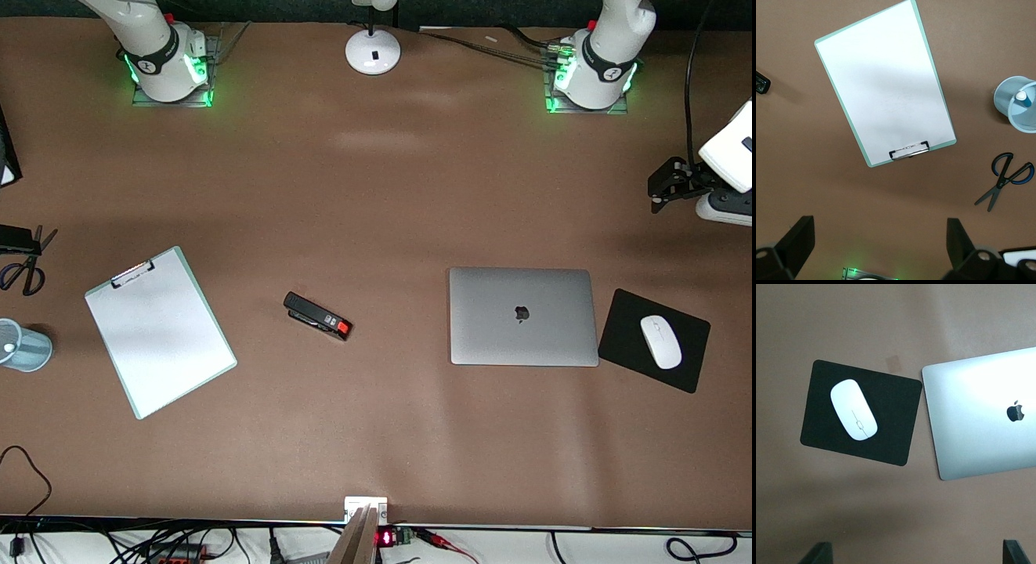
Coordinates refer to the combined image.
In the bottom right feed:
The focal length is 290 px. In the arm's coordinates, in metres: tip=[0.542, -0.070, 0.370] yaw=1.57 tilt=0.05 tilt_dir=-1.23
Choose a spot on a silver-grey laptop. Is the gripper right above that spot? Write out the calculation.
Silver-grey laptop: at (1013, 409)
Spot straight below the gripper: (942, 450)
Offset right in the picture ≈ 0.131 m
Offset up in the picture ≈ 0.072 m
Picture right, in the arm's axes = (cos(yaw), sin(yaw)) = (cos(1.57), sin(1.57)) = (0.001, 1.000)
Picture up, in the arm's axes = (-sin(yaw), cos(yaw)) = (-1.000, 0.001)
Move = offset right × picture right + offset up × picture up = 0.131 × (0.001, 1.000) + 0.072 × (-1.000, 0.001) = (-0.072, 0.131) m
Goal = tip + move = (0.542, -0.070) + (-0.072, 0.131) = (0.470, 0.061) m
Length of the move = √((-0.072)² + 0.131²) = 0.149 m
Lined up (within 0.02 m)? 0.149 ≥ 0.02, so no
